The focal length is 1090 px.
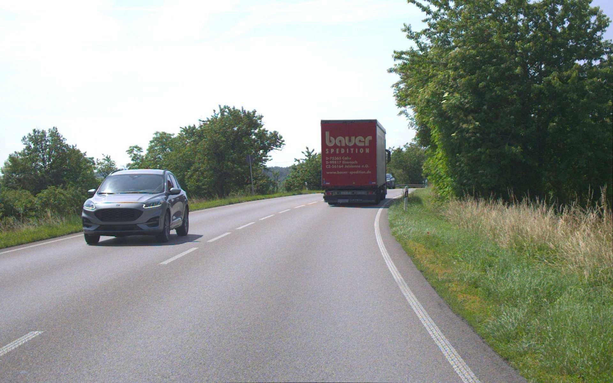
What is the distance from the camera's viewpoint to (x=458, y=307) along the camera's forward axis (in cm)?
1250

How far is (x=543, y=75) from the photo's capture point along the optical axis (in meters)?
34.7

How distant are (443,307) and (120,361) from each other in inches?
189

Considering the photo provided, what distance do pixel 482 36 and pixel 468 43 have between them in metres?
0.72

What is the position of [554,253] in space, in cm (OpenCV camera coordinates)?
(392, 103, 1718)

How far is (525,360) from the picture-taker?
8.86 meters

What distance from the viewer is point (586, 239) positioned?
54.1 feet

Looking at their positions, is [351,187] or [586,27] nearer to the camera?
[586,27]

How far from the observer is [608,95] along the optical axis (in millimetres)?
33904

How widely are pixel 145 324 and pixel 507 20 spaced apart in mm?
23851

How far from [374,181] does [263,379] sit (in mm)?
41147

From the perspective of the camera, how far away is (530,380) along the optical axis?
26.5 ft

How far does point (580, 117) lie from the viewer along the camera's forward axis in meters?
33.8

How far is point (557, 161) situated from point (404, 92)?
10.4 metres

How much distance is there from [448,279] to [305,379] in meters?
7.45

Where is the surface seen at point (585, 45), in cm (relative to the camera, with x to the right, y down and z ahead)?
(882, -445, 3439)

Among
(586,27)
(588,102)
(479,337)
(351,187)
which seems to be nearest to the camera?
(479,337)

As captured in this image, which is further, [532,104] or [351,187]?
[351,187]

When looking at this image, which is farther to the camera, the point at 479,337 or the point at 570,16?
the point at 570,16

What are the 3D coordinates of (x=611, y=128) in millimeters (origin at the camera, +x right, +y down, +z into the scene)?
(9122, -1760, 32545)

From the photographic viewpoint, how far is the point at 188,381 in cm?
797

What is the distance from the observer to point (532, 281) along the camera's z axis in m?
13.4

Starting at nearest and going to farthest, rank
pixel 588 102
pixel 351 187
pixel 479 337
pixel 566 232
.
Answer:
pixel 479 337
pixel 566 232
pixel 588 102
pixel 351 187
